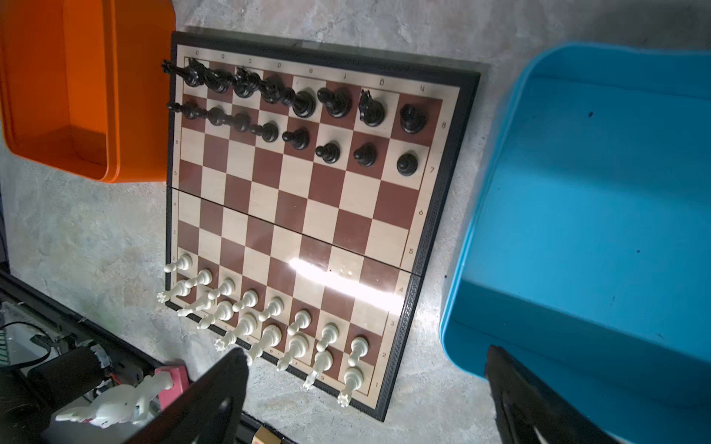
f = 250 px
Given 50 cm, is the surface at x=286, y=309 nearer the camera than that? yes
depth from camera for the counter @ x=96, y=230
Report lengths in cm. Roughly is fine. 35 cm
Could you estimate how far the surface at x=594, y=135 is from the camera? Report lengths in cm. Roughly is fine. 17 cm
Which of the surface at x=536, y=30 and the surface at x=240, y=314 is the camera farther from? the surface at x=240, y=314
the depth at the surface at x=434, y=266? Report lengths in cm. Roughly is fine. 21 cm
